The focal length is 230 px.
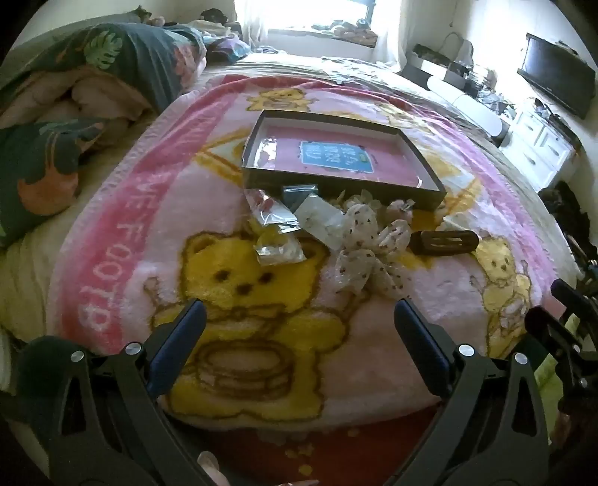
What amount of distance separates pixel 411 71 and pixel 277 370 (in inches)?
121.30

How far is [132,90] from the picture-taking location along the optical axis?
33.4cm

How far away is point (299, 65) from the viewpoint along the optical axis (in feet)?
3.228

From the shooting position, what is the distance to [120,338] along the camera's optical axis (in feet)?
0.525

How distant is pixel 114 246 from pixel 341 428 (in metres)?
0.326

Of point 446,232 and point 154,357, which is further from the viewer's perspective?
point 446,232

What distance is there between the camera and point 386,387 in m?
0.175

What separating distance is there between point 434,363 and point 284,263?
0.171 meters

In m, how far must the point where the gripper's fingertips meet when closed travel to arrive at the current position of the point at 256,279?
0.092

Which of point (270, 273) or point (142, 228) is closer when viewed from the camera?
point (270, 273)

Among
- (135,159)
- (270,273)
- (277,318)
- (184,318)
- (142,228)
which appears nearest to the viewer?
(184,318)

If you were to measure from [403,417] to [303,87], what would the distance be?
32.97 inches

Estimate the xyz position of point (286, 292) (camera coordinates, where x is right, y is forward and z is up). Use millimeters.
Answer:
(-11, 207, -50)

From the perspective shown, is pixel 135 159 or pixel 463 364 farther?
pixel 135 159

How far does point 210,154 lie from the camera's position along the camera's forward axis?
0.358m

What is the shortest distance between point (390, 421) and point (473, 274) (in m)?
0.217

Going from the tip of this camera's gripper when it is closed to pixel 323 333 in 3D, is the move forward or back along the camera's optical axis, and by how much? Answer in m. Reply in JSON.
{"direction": "forward", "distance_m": 0.061}

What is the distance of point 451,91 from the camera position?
1.474m

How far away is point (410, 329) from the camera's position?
8.9 centimetres

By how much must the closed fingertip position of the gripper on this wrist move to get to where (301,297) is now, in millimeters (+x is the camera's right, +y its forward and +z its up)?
(3, 75, -19)

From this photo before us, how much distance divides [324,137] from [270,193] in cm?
20.5

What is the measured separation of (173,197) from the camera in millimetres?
280

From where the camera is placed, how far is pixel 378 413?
0.171 metres

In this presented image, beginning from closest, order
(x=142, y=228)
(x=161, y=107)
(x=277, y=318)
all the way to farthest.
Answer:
(x=277, y=318) → (x=142, y=228) → (x=161, y=107)

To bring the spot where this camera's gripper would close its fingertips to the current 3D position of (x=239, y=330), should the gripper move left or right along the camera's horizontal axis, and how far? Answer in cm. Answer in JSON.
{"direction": "left", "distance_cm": 5.1}

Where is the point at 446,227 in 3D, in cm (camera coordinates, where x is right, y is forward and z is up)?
(20.7, 27.6, 1.5)

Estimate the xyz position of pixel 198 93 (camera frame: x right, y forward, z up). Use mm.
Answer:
(-286, 517, 413)
